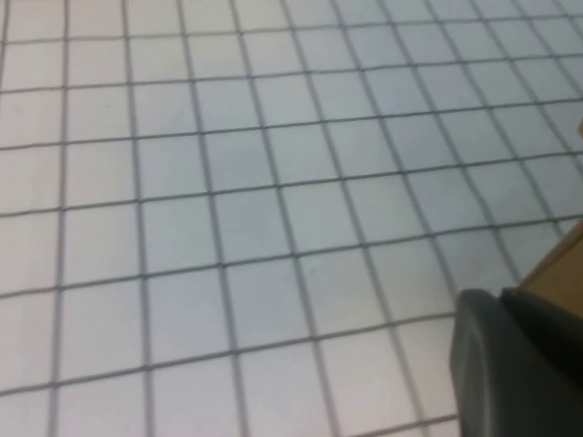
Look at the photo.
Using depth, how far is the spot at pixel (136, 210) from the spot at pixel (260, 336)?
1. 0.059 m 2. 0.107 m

2

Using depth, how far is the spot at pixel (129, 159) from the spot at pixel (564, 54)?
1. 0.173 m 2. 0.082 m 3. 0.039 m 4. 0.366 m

4

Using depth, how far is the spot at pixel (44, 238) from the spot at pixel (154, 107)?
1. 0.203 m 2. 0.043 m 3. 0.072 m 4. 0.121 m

4

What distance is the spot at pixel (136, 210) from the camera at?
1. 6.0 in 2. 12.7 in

2

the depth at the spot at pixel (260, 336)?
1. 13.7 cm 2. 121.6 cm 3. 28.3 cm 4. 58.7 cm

3

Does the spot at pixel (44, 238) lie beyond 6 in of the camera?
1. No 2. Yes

2

